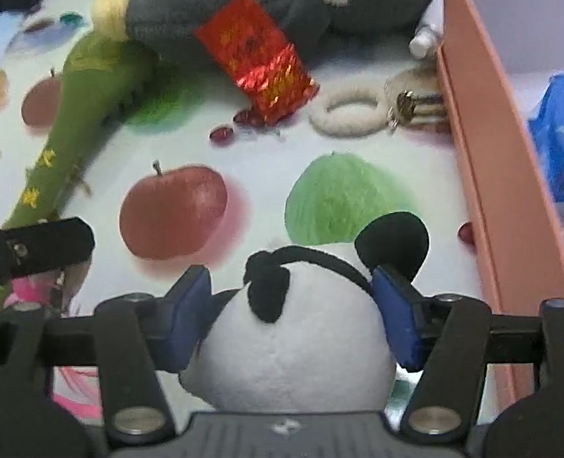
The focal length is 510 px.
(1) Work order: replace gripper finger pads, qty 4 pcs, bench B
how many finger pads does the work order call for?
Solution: 4 pcs
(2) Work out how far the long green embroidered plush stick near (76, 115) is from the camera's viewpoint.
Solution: 39 centimetres
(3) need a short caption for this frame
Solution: A gripper reaches around a plush toy on a fruit-print surface.
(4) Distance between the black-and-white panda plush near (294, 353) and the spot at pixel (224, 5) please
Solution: 32 centimetres
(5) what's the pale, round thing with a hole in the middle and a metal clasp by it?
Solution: It looks like a fluffy ring, possibly a keyring, with a metal clip next to it.
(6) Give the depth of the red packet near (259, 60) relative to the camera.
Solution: 39 centimetres
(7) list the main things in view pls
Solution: A black-and-white plush, a shiny red packet, a fluffy ring, a long green plush item, a salmon-coloured box edge and the gripper's jaws.
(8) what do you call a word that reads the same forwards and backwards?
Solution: It's called a palindrome, like "level".
